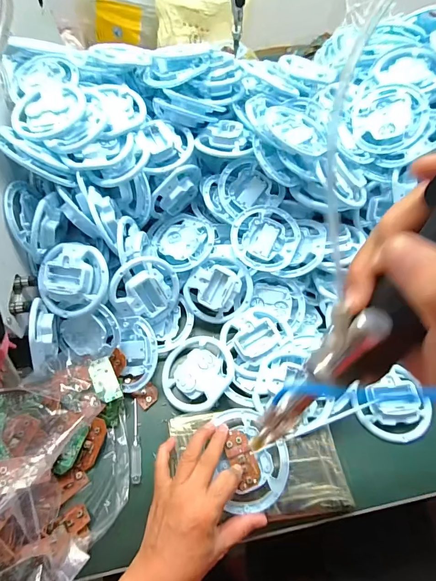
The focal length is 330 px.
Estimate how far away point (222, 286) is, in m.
0.482
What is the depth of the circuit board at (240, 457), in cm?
37.9
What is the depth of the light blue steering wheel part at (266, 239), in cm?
50.9
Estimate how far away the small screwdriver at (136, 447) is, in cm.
42.1
